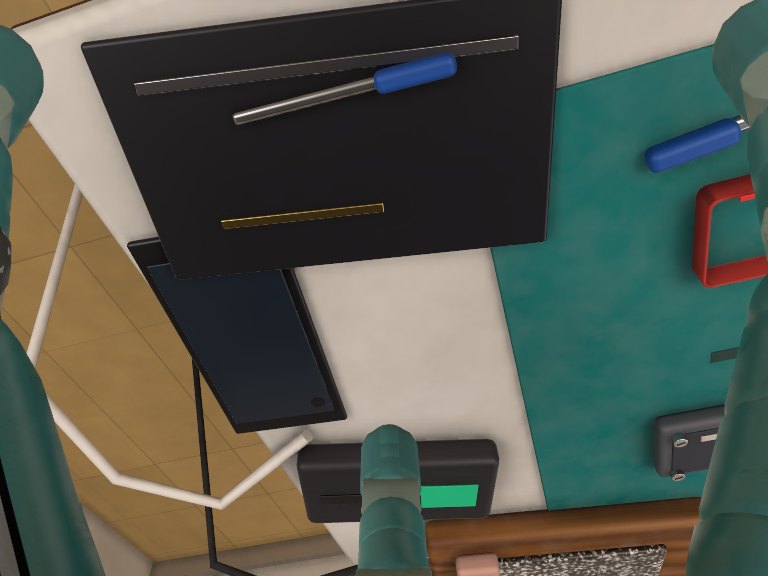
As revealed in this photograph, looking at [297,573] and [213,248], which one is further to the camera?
[297,573]

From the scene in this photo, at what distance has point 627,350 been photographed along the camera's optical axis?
24.50 inches

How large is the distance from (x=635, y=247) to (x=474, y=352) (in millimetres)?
196

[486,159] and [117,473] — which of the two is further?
[117,473]

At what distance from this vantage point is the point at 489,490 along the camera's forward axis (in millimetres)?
735

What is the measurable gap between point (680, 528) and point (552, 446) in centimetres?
24.3

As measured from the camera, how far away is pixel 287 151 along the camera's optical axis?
45.8 centimetres

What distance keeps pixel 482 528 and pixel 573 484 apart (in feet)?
0.475

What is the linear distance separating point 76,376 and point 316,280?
149.5 cm

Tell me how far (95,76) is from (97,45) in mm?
23

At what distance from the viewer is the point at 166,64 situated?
41.7 centimetres

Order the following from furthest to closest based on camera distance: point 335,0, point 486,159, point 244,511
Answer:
point 244,511 → point 486,159 → point 335,0

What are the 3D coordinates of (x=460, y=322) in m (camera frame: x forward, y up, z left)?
(0.599, -0.036, -0.079)

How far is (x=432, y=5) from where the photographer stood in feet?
1.297

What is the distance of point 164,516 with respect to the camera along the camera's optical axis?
2282mm

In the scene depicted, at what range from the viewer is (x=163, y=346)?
167.3 cm

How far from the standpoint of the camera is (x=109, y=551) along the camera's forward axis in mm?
2291

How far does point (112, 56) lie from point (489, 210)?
1.020ft

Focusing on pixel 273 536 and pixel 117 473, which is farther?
pixel 273 536

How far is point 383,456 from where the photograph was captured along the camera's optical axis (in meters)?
0.173

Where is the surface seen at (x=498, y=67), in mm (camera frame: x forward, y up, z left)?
(421, 161, -83)

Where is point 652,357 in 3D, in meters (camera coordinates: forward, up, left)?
(0.630, -0.076, -0.293)

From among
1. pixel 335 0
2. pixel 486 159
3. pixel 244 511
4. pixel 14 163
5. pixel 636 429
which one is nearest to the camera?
pixel 335 0
